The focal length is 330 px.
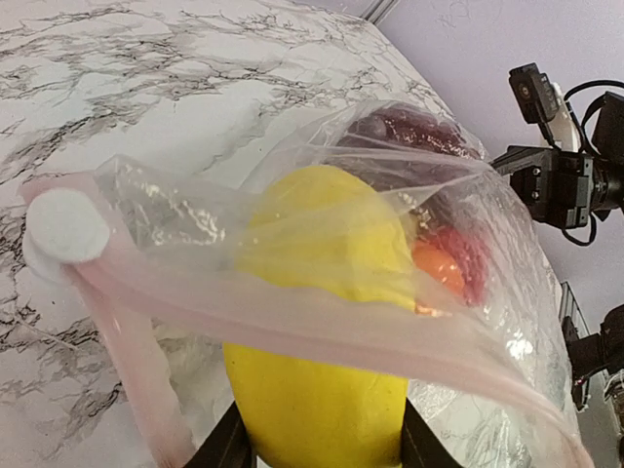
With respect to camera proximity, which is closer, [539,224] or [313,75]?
[313,75]

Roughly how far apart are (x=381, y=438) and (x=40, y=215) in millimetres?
199

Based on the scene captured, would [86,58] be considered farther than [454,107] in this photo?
No

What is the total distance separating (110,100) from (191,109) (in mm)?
67

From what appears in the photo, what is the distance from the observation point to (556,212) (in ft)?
0.78

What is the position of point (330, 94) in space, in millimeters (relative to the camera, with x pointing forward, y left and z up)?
(357, -14, 170)

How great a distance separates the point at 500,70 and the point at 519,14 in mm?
127

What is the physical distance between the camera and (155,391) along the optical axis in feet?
0.47

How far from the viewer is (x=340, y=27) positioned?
493mm

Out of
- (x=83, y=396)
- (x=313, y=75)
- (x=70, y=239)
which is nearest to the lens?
(x=83, y=396)

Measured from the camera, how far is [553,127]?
0.784 ft

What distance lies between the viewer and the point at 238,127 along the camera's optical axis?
0.26 metres

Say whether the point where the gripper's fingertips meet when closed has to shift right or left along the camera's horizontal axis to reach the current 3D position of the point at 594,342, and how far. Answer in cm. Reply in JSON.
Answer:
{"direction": "right", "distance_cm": 43.3}

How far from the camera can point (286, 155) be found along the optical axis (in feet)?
0.85

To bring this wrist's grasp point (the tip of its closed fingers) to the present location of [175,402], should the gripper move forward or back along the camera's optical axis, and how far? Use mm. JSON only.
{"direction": "forward", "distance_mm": 53}

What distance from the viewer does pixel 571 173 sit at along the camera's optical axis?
8.81 inches

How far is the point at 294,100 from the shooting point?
31.5cm

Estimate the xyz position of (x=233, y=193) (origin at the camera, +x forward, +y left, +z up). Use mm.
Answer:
(217, 58, 32)

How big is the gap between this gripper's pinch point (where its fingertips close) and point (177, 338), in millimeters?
104

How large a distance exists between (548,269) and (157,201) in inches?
25.22

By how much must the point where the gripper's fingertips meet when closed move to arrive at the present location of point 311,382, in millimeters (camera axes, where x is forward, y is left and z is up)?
(-23, 2, 21)

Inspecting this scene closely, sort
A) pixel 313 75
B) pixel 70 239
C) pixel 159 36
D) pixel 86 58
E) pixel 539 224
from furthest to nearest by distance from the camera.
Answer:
pixel 539 224, pixel 313 75, pixel 159 36, pixel 86 58, pixel 70 239

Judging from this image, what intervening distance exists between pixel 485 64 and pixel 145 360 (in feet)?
2.31

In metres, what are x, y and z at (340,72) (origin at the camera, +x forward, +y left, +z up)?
(0.399, -0.030, 0.223)

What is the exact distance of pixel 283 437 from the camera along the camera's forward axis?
70mm

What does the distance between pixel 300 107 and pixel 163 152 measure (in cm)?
15.7

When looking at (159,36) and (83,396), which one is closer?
(83,396)
